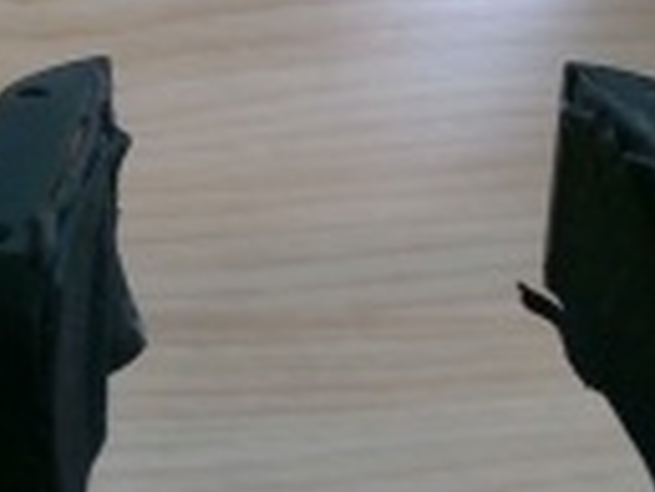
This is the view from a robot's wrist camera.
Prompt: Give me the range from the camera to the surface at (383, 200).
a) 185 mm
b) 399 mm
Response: a) 185 mm

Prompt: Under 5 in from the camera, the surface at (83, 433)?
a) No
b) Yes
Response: b) Yes

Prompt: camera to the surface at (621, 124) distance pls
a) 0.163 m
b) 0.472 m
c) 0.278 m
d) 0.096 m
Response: d) 0.096 m

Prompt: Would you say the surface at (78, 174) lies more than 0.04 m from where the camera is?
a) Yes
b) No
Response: a) Yes

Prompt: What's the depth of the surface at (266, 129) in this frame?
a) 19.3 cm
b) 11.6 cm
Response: a) 19.3 cm

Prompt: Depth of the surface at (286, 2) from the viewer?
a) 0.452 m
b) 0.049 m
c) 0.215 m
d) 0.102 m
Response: c) 0.215 m

